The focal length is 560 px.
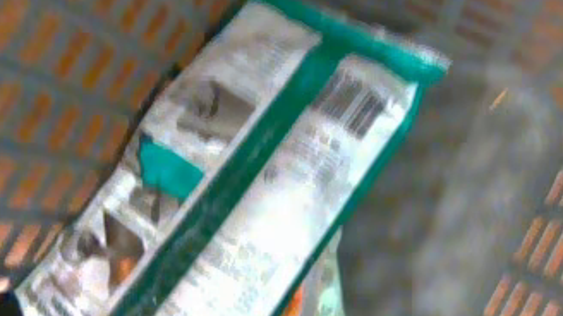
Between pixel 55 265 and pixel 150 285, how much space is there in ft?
0.20

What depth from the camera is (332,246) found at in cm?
32.8

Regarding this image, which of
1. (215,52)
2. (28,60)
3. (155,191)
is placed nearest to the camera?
(28,60)

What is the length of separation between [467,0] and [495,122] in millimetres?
89

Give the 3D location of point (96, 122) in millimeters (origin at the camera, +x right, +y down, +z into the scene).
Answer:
(-102, -20, 313)

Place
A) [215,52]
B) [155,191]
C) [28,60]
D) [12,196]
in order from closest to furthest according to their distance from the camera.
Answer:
[28,60] → [12,196] → [155,191] → [215,52]

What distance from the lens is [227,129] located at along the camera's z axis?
32.5cm

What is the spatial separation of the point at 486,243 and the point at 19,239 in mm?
265

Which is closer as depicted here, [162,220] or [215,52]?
[162,220]

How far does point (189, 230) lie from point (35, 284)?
0.09m

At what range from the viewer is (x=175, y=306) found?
295 millimetres

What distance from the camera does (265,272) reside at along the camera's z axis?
0.29m

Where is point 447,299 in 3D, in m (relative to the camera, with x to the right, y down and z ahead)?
(0.099, 0.084, 0.334)

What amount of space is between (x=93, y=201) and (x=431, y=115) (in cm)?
20.8

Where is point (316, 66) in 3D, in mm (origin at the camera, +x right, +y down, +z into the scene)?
(22, -56, 335)

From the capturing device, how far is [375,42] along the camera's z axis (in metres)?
0.33

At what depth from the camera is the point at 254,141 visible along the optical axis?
32.1cm

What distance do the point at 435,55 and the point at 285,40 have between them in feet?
0.30

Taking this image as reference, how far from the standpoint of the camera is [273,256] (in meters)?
0.30

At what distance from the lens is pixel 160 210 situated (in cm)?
31.4

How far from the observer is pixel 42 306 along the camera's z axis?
31.3cm

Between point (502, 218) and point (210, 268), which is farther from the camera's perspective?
point (502, 218)

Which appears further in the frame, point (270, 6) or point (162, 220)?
point (270, 6)
